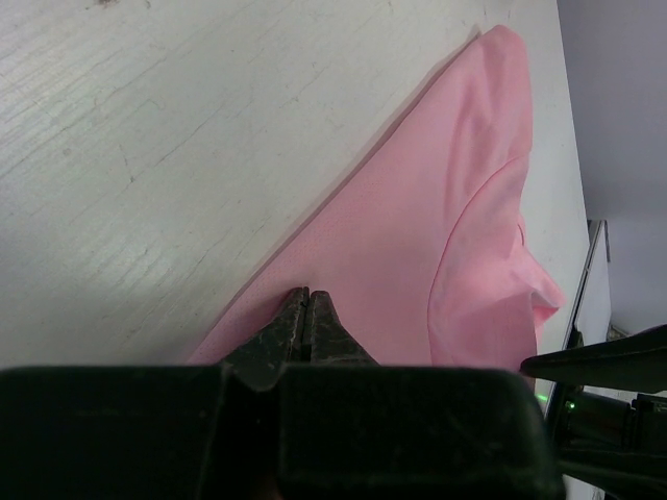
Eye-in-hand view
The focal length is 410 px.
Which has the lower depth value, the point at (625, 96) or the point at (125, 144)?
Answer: the point at (125, 144)
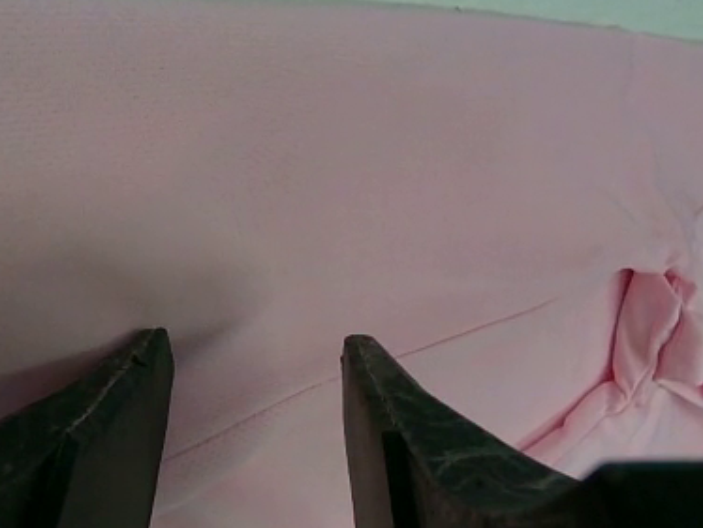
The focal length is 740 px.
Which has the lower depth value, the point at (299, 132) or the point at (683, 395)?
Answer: the point at (299, 132)
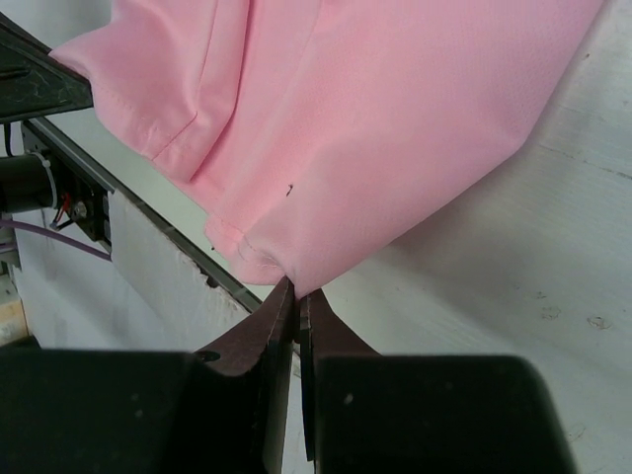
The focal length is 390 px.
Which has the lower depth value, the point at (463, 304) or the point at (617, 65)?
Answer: the point at (617, 65)
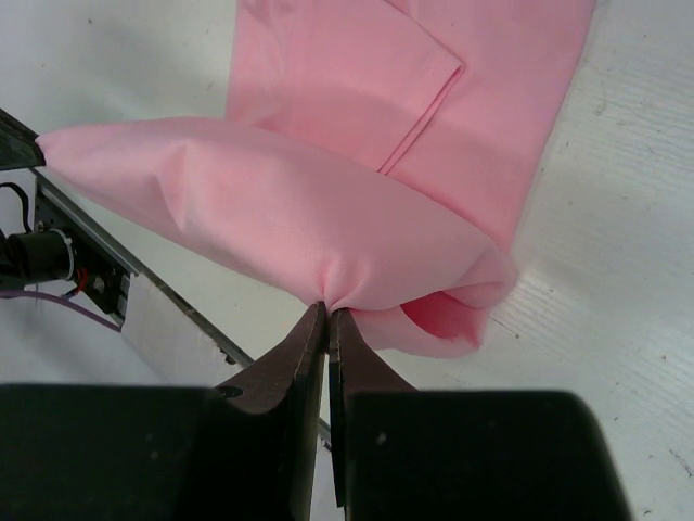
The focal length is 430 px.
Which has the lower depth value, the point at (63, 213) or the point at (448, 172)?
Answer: the point at (448, 172)
